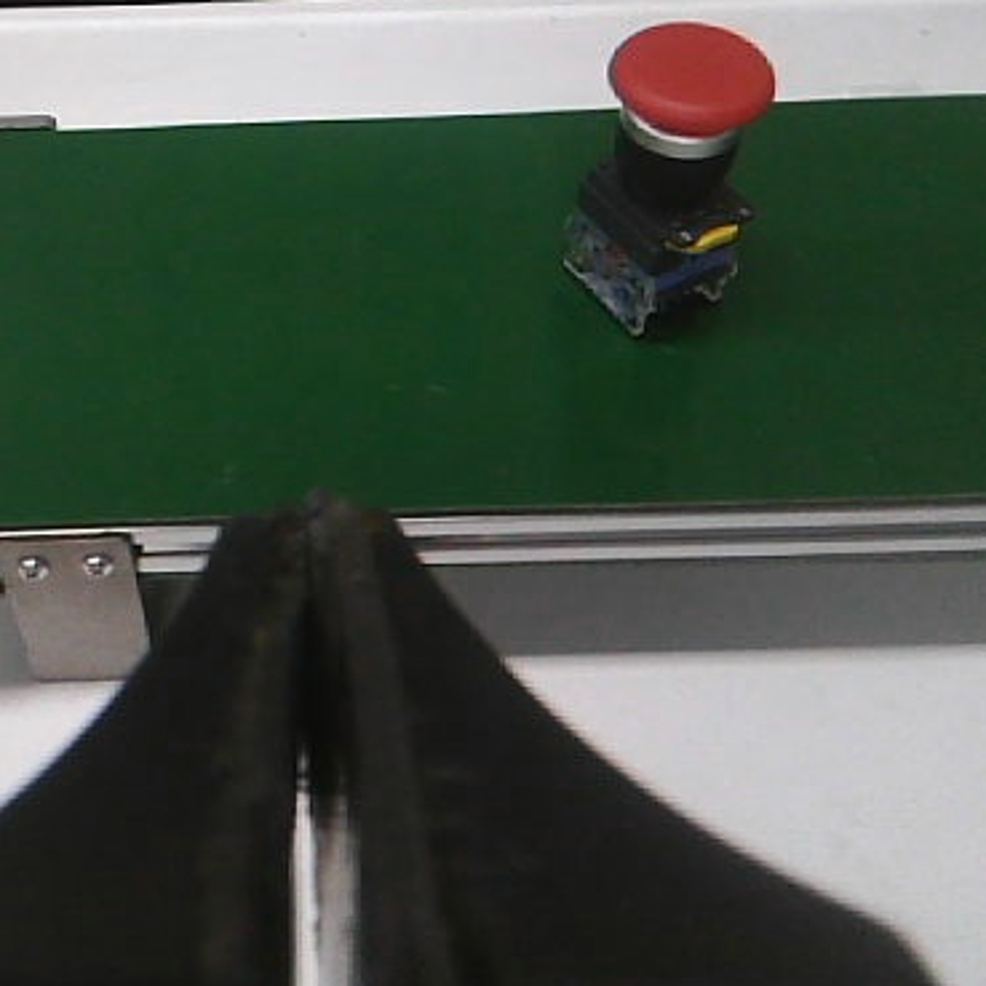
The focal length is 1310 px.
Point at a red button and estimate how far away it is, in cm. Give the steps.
Pixel: (690, 78)
Edge pixels: (610, 78), (773, 78)
Span in pixels = 773 - 610 = 163 px
Actual span ≈ 3.6 cm
Distance = focal length × actual span / span in pixels = 1310 × 3.6 / 163 = 28.9 cm
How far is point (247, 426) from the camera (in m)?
0.332
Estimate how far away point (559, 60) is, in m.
0.540
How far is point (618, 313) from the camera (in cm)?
34.7
